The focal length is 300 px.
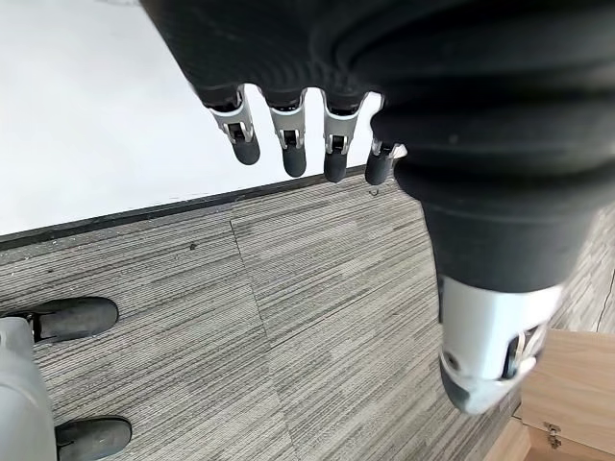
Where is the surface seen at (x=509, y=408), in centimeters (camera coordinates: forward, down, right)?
(115.8, 61.9, 75.1)

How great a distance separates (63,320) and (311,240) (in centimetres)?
44.3

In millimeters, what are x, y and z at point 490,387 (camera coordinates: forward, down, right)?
(69, 32, 40)

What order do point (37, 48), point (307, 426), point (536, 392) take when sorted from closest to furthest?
point (37, 48) → point (307, 426) → point (536, 392)

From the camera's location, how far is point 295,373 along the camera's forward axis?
634mm

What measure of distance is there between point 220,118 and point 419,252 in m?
0.852

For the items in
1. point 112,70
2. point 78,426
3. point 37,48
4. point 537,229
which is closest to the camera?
point 537,229

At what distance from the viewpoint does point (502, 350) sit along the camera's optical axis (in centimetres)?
6.3

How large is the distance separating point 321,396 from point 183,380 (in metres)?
0.303

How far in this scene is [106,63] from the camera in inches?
7.25

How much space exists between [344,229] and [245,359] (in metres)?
0.365

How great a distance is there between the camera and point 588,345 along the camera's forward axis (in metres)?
0.958

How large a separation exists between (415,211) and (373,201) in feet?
0.583

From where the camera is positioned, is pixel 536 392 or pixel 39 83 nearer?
pixel 39 83

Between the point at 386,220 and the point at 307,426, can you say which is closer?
the point at 307,426

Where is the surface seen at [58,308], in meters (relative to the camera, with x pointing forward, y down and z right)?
(0.428, 0.087, -0.363)

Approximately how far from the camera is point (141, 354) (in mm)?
480

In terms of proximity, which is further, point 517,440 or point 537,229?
point 517,440

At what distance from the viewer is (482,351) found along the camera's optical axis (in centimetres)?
6.5

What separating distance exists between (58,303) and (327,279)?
0.474 meters

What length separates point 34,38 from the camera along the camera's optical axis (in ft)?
0.522

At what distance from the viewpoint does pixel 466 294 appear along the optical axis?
0.200ft

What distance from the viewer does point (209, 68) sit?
2.75 inches
